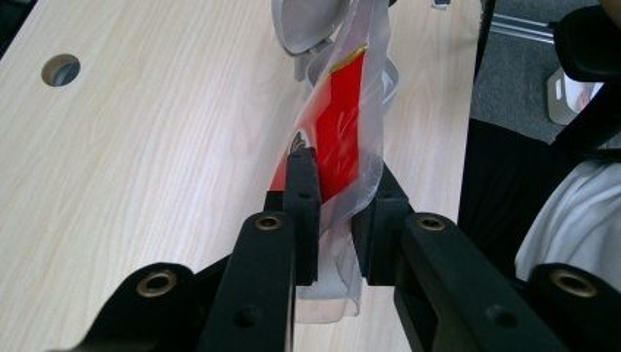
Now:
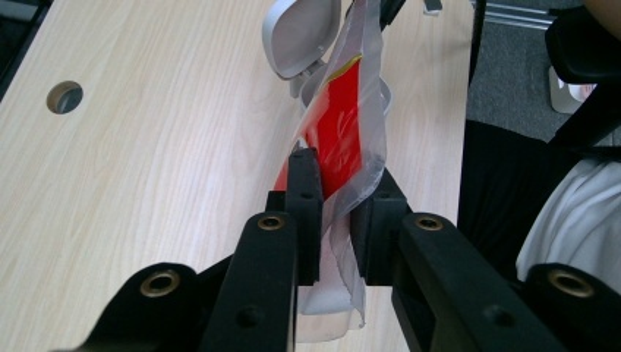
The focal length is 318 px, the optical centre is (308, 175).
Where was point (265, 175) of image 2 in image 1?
[265, 158]
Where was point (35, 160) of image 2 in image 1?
[26, 132]
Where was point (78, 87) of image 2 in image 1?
[75, 61]
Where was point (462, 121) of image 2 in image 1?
[466, 115]
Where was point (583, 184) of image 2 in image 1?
[584, 184]
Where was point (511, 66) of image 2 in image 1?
[511, 76]
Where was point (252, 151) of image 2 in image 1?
[252, 134]
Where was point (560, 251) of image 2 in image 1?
[560, 248]
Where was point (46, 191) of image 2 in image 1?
[35, 164]
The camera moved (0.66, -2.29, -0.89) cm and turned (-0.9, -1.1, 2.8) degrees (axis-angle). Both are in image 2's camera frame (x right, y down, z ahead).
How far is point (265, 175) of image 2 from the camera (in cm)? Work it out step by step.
Same point in image 1: (265, 158)
Lens distortion: small
Without the rotation = (265, 158) rotated by (0.9, 1.1, -2.8) degrees = (270, 155)
Disparity in y = 155 - 175 = -20 px
Pixels from centre = 155 - 175 = -20 px
Depth = (focal length × move down - pixels from centre × move ahead) / disparity = (318 × (-2.29) - (-20) × (-0.89)) / (-20) = (-728.22 - 17.8) / (-20) = -746.02 / (-20) = 37.3 cm
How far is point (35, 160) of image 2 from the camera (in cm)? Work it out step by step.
Same point in image 1: (26, 132)
Lens distortion: small
Without the rotation = (26, 132) rotated by (0.9, 1.1, -2.8) degrees = (34, 141)
Disparity in y = 141 - 160 = -19 px
Pixels from centre = 141 - 175 = -34 px
Depth = (focal length × move down - pixels from centre × move ahead) / disparity = (318 × (-2.29) - (-34) × (-0.89)) / (-19) = (-728.22 - 30.26) / (-19) = -758.48 / (-19) = 39.9 cm
